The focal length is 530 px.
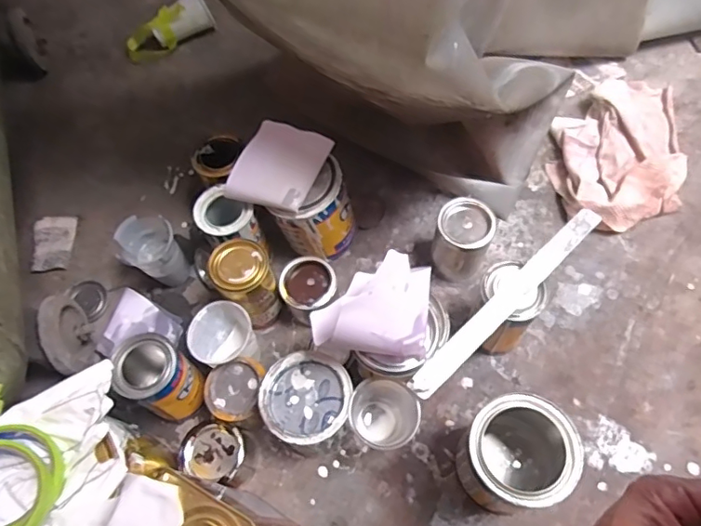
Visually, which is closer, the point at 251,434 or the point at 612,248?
the point at 251,434

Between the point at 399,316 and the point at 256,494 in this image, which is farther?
the point at 256,494

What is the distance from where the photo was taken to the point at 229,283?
0.623 m

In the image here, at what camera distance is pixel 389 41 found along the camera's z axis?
429 millimetres

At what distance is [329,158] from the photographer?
0.669 m

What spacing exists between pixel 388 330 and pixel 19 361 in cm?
35.2

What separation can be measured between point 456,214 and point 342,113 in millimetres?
313

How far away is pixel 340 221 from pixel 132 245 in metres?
0.292

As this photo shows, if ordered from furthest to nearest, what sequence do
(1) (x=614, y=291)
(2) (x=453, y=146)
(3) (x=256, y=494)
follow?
(2) (x=453, y=146)
(1) (x=614, y=291)
(3) (x=256, y=494)

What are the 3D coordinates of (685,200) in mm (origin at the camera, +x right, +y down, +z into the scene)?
(503, -94, 795)

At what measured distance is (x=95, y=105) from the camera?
968 millimetres

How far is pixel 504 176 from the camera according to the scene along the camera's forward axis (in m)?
0.759

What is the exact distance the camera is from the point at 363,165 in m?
0.865

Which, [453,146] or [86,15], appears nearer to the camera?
[453,146]

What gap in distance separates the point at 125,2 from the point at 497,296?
3.147ft

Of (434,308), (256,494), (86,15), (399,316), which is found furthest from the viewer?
(86,15)

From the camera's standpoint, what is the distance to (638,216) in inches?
30.05

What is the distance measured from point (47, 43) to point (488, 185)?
0.842 meters

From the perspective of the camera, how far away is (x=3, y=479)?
1.492 ft

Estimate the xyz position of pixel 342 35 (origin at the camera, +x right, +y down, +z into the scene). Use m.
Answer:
(-0.007, -0.193, 0.449)

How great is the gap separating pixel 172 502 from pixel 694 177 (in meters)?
0.842

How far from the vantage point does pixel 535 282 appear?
598 mm

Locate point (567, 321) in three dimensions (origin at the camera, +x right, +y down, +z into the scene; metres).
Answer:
(0.296, 0.079, 0.720)
